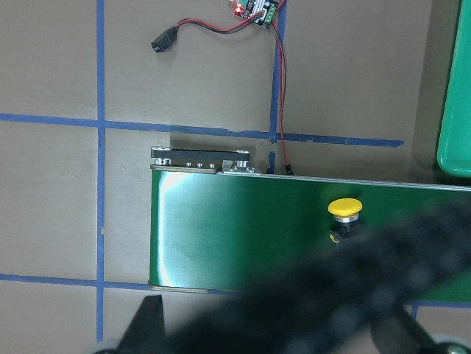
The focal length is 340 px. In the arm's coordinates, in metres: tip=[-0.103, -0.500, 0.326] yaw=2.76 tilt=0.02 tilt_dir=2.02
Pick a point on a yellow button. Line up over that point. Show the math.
Yellow button: pixel (346, 206)
Where the gripper would land: (246, 198)
Error right in the image ≈ 0.121 m
Error up in the image ≈ -0.012 m
Image right, in the arm's axes = (cos(yaw), sin(yaw)) = (cos(2.76), sin(2.76)) = (-0.928, 0.372)
Image up, in the arm's axes = (-sin(yaw), cos(yaw)) = (-0.372, -0.928)
Move = error right · image right + error up · image up = 0.121 · (-0.928, 0.372) + (-0.012) · (-0.372, -0.928) = (-0.108, 0.056) m
Target = tip + move = (-0.103, -0.500) + (-0.108, 0.056) = (-0.211, -0.444) m
Length of the move = √((-0.108)² + 0.056²) = 0.122 m
Lined up before the move (within 0.02 m)? 0.122 ≥ 0.02, so no
